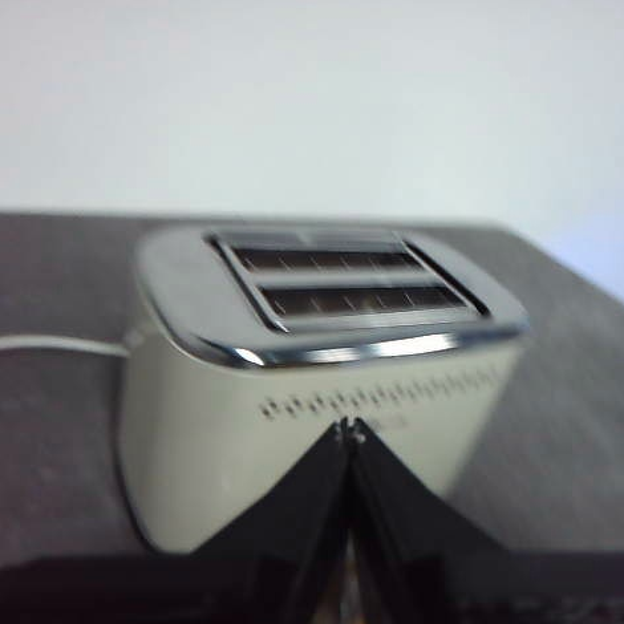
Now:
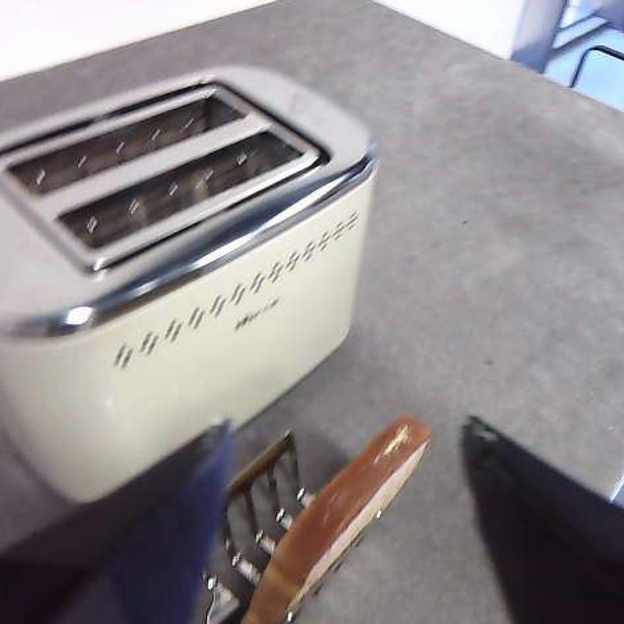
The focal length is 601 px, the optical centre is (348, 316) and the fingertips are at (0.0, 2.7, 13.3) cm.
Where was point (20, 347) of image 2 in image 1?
[196, 365]
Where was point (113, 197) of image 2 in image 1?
[301, 291]
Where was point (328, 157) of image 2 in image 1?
[486, 316]
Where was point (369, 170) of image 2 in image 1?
[518, 340]
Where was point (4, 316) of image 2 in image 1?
[196, 337]
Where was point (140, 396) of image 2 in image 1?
[264, 450]
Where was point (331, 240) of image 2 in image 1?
[467, 388]
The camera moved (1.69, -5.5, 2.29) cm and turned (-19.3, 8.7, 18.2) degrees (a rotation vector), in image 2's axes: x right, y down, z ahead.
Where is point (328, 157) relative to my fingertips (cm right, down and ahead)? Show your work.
In image 1: (486, 316)
Lens distortion: small
With the camera's turn undone = (486, 316) rotated by (19.3, -8.7, -18.2) degrees = (359, 79)
Shift in y = 79 - 157 = -78 px
Pixels from centre = 79 - 316 = -237 px
Depth = (focal length * move down - pixels from centre * move ahead) / shift = (601 * (-5.5) - (-237) * 2.29) / (-78) = (-3305.5 - (-542.73)) / (-78) = -2762.77 / (-78) = 35.4 cm
Right of the camera = (x - centre x) * depth / focal length = (328 - 348) * 35.4 / 601 = -1.2 cm
Down from the camera = (y - centre y) * depth / focal length = (157 - 316) * 35.4 / 601 = -9.4 cm
From the fingertips = (right, down, depth) - fingertips = (-1.2, -9.4, 35.4) - (0.0, 2.7, 13.3) = (-1.2, -12.1, 22.1) cm
Is that point where the fingertips would close? no
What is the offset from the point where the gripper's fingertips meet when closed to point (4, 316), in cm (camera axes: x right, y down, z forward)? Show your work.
In image 1: (196, 337)
Lens distortion: small
With the camera's turn undone = (196, 337) rotated by (19.3, -8.7, -18.2) degrees = (70, 195)
Shift in y = 195 - 316 = -121 px
Pixels from centre = 195 - 316 = -121 px
Depth = (focal length * move down - pixels from centre * move ahead) / shift = (601 * (-5.5) - (-121) * 2.29) / (-121) = (-3305.5 - (-277.09)) / (-121) = -3028.41 / (-121) = 25.0 cm
Right of the camera = (x - centre x) * depth / focal length = (4 - 348) * 25.0 / 601 = -14.3 cm
Down from the camera = (y - centre y) * depth / focal length = (316 - 316) * 25.0 / 601 = 0.0 cm
From the fingertips = (right, down, depth) - fingertips = (-14.3, 0.0, 25.0) - (0.0, 2.7, 13.3) = (-14.3, -2.7, 11.7) cm
Is that point where the fingertips would close? no
